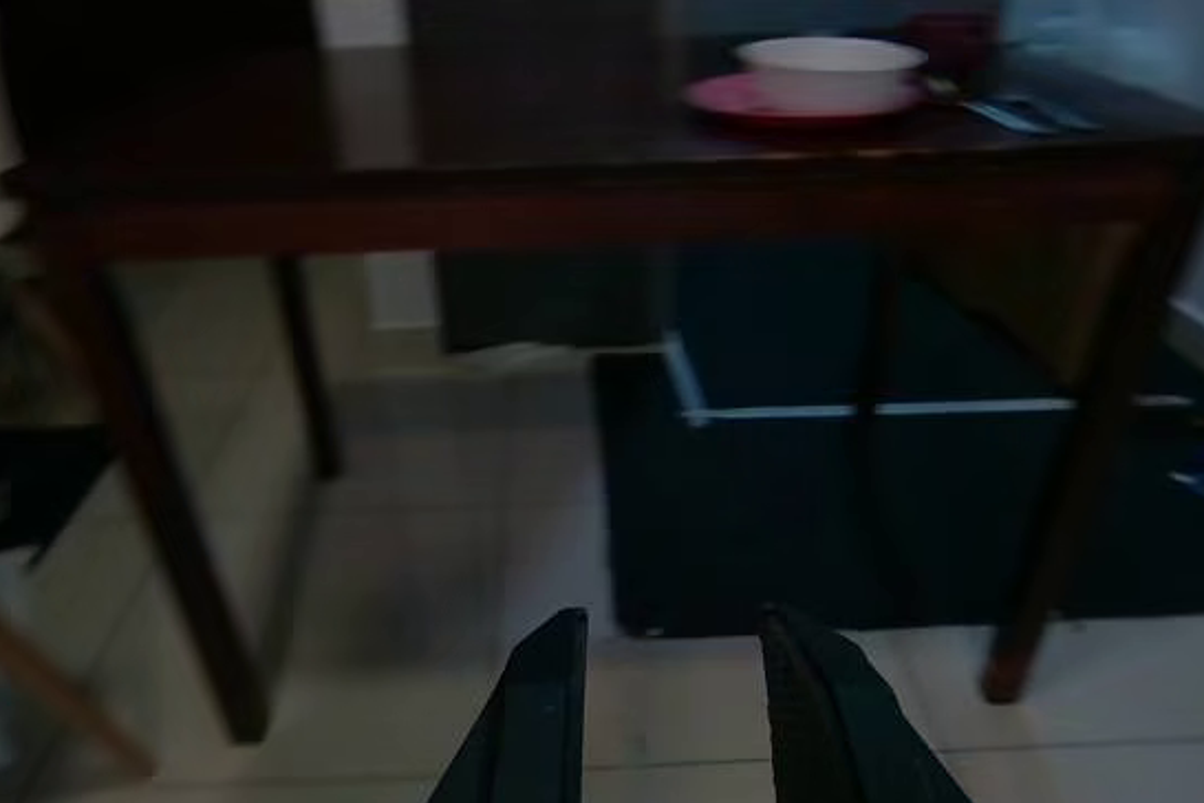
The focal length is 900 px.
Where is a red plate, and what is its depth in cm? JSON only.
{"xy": [731, 98], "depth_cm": 82.0}
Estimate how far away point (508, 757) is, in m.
0.078
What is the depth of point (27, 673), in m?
0.879
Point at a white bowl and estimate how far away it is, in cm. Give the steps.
Position in the image: (808, 76)
Edge pixels: (755, 76), (911, 76)
Span in pixels = 911 - 755 = 156 px
Actual span ≈ 13.3 cm
Distance = focal length × actual span / span in pixels = 900 × 13.3 / 156 = 76.7 cm
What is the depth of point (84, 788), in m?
1.013
